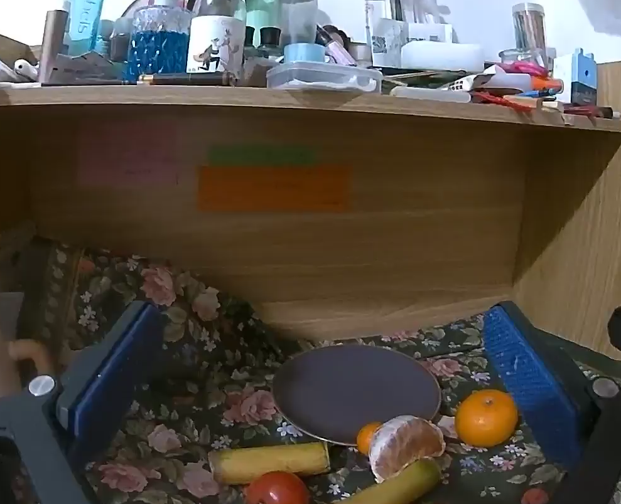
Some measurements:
- Where along the depth axis is the surface at (36, 293), counting from the camera? Tell me briefly.
- 34.9 centimeters from the camera.
- I want the one farther from the camera, the surface at (250, 232) or the surface at (338, 488). Answer in a sentence.
- The surface at (250, 232), it's more distant.
- please estimate depth for the surface at (196, 447)
Tell me briefly.
- 34.6 centimeters, roughly.
- Need depth of the surface at (235, 125) from the camera. Tell me briefly.
- Roughly 48.2 centimeters from the viewpoint.
- What's the depth to the surface at (273, 365)? Tell me briefly.
- About 52.9 centimeters.
